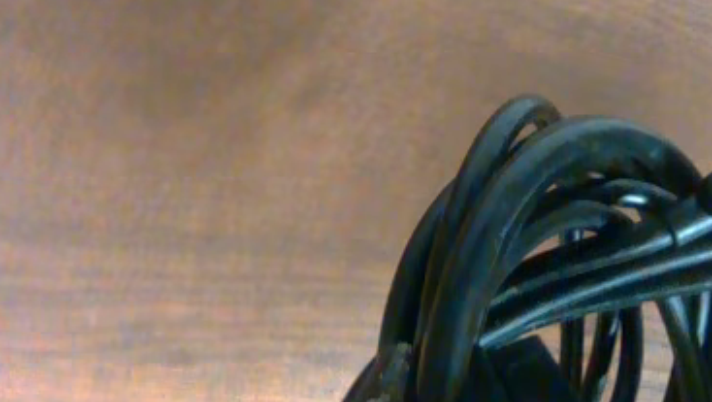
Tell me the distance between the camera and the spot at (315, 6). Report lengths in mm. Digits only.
248
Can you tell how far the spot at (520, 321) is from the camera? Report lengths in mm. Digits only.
100
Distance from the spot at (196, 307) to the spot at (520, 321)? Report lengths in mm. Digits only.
162
